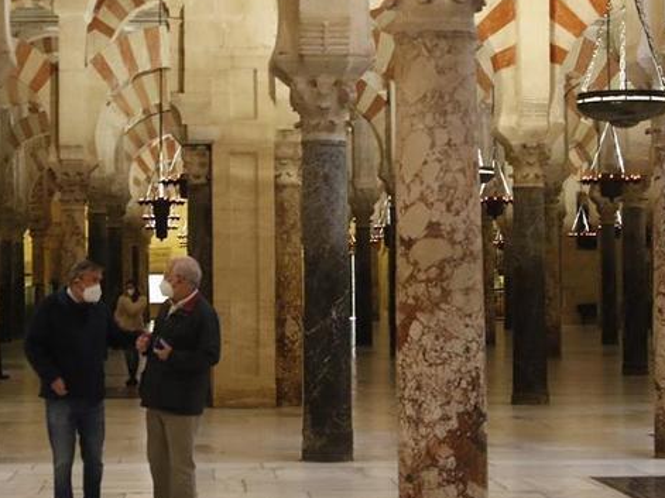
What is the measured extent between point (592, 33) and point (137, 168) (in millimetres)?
12791

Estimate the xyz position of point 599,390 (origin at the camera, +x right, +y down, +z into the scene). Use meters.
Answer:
(2.08, 1.10, 12.22)

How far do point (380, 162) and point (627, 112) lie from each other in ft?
33.1

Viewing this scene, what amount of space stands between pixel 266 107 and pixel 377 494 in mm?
4518

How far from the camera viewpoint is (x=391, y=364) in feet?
50.9

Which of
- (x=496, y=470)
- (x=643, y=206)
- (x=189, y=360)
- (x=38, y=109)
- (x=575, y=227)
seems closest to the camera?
(x=189, y=360)

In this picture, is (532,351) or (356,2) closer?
(356,2)

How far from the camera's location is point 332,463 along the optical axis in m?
7.43

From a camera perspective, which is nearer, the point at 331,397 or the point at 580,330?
the point at 331,397

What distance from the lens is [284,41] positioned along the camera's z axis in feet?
24.7

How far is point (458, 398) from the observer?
4194 mm

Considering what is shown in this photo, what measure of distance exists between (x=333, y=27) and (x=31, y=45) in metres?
10.0

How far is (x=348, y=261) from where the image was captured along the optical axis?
7.54 m

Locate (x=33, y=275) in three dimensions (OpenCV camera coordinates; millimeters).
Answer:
(-5068, 457, 25931)

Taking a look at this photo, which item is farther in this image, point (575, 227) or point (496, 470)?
point (575, 227)

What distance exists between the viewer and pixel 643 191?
16.0m

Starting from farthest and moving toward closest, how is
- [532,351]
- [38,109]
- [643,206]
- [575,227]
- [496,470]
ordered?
[575,227], [38,109], [643,206], [532,351], [496,470]

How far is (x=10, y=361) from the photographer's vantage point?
16.6m

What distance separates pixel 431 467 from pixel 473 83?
1.05 meters

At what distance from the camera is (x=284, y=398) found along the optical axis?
1049 centimetres

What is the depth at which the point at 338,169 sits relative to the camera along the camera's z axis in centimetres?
758

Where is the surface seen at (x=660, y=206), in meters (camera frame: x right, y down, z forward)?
(1.64, -0.21, 7.81)

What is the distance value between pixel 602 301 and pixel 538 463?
12.4 metres
